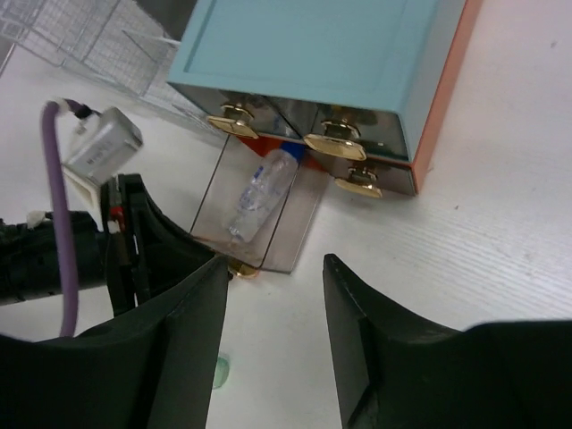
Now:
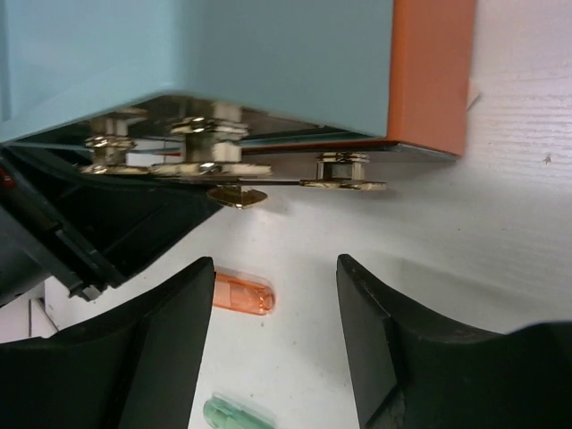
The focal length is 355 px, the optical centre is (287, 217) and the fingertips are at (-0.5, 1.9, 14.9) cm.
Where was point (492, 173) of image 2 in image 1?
[428, 208]
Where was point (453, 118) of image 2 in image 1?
[424, 172]
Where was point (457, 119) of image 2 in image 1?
[423, 173]
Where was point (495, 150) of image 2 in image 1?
[433, 196]
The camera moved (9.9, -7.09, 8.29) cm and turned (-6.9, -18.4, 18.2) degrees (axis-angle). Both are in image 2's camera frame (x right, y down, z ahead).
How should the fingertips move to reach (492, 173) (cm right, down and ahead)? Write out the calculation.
In image 1: (428, 208)
Lens distortion: small
With the camera's turn undone = (428, 208) rotated by (6.9, 18.4, -18.2) degrees = (567, 84)
Parallax in y = 84 − 173 = -89 px
Pixels from centre = 84 − 217 = -133 px
Depth = (focal length × move down − pixels from centre × move ahead) / parallax = (355 × (-7.09) − (-133) × 8.29) / (-89) = (-2516.95 − (-1102.57)) / (-89) = -1414.38 / (-89) = 15.9 cm
Right of the camera ≈ 9.3 cm
Down from the camera ≈ -2.0 cm
From the fingertips = (right, down, depth) − fingertips = (9.3, -2.0, 15.9) − (-0.5, 1.9, 14.9) = (9.8, -3.9, 1.0) cm
If I closed now, would that point be between the fingertips? no
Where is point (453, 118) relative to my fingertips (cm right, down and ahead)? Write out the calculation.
In image 1: (424, 172)
Lens distortion: small
With the camera's turn undone = (424, 172) rotated by (6.9, 18.4, -18.2) degrees = (549, 43)
Parallax in x = 549 − 453 = 96 px
Pixels from centre = 549 − 287 = 262 px
Depth = (focal length × move right − pixels from centre × move ahead) / parallax = (355 × 9.9 − 262 × 8.29) / 96 = (3514.5 − 2171.98) / 96 = 1342.52 / 96 = 14.0 cm
Right of the camera = (x − centre x) × depth / focal length = (453 − 287) × 14.0 / 355 = 6.5 cm
Down from the camera = (y − centre y) × depth / focal length = (118 − 217) × 14.0 / 355 = -3.9 cm
From the fingertips = (right, down, depth) − fingertips = (6.5, -3.9, 14.0) − (-0.5, 1.9, 14.9) = (7.0, -5.8, -0.9) cm
If I closed now, would that point be between the fingertips? no
